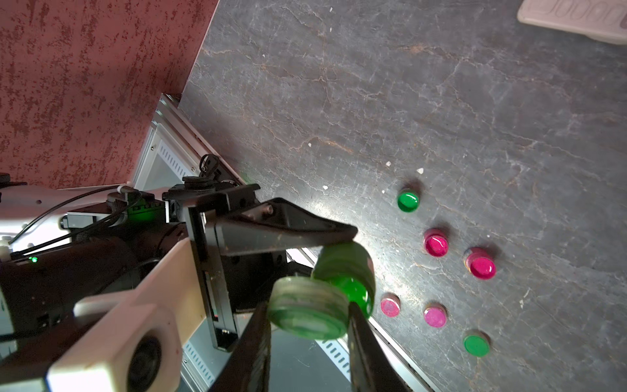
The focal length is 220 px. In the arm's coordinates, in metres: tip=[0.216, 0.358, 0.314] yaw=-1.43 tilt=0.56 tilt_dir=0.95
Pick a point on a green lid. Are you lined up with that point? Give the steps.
Green lid: at (308, 306)
Spot straight below the gripper: (310, 317)
Error right in the picture ≈ 0.005 m
Error up in the picture ≈ 0.012 m
Picture right, in the arm's axes = (cos(yaw), sin(yaw)) = (cos(-1.43), sin(-1.43)) = (0.140, -0.990)
Picture up, in the arm's axes = (-sin(yaw), cos(yaw)) = (0.990, 0.140)
Move = error right × picture right + error up × picture up = 0.005 × (0.140, -0.990) + 0.012 × (0.990, 0.140) = (0.013, -0.003) m
Target = tip + move = (0.216, 0.358) + (0.013, -0.003) = (0.229, 0.355) m
Distance to move = √(0.013² + (-0.003)²) = 0.013 m
Lined up (within 0.02 m)? 0.013 < 0.02, so yes
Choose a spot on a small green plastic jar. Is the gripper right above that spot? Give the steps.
Small green plastic jar: at (343, 267)
Spot straight below the gripper: (310, 317)
Error right in the picture ≈ 0.008 m
Error up in the picture ≈ 0.015 m
Picture right, in the arm's axes = (cos(yaw), sin(yaw)) = (cos(-1.43), sin(-1.43)) = (0.140, -0.990)
Picture up, in the arm's axes = (-sin(yaw), cos(yaw)) = (0.990, 0.140)
Move = error right × picture right + error up × picture up = 0.008 × (0.140, -0.990) + 0.015 × (0.990, 0.140) = (0.016, -0.006) m
Target = tip + move = (0.216, 0.358) + (0.016, -0.006) = (0.232, 0.352) m
Distance to move = √(0.016² + (-0.006)²) = 0.017 m
Lined up (within 0.02 m)? 0.017 < 0.02, so yes
